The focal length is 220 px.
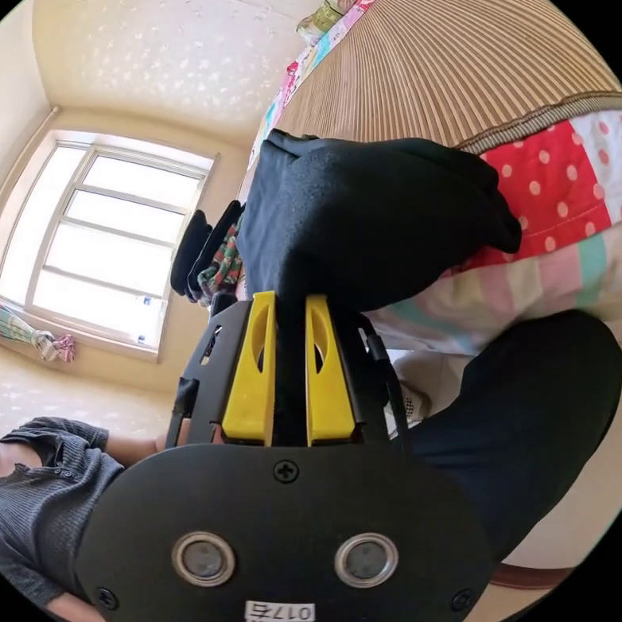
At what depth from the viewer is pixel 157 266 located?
1.516m

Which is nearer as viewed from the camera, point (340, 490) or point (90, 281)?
point (340, 490)

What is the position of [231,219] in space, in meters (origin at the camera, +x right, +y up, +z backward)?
(-0.261, 0.303, -0.674)

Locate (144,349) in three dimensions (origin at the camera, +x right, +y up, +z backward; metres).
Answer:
(-1.213, -0.299, -1.339)

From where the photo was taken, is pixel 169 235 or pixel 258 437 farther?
pixel 169 235

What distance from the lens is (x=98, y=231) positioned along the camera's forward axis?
123.6 cm

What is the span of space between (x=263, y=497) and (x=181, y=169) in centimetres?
235.4

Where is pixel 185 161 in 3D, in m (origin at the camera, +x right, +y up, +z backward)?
(-1.118, 1.370, -1.548)

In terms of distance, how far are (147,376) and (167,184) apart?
1.673 metres

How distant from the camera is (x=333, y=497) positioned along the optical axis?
4.1 cm

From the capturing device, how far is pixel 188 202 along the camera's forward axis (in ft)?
5.410

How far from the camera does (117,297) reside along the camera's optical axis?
1.335 m

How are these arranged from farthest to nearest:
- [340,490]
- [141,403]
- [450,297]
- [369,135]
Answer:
[141,403] → [369,135] → [450,297] → [340,490]

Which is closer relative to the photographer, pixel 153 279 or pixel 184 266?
pixel 184 266

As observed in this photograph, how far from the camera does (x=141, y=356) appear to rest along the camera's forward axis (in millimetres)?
1328

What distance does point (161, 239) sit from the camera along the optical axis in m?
1.530

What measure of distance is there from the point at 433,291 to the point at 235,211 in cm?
70.6

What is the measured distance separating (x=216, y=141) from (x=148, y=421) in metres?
2.284

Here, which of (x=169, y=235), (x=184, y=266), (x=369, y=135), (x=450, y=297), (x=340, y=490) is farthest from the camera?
(x=169, y=235)

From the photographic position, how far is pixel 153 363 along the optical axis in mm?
1371

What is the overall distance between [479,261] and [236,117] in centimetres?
213.1

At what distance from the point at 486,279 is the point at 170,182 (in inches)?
90.78

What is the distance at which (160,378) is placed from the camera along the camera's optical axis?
1392 millimetres
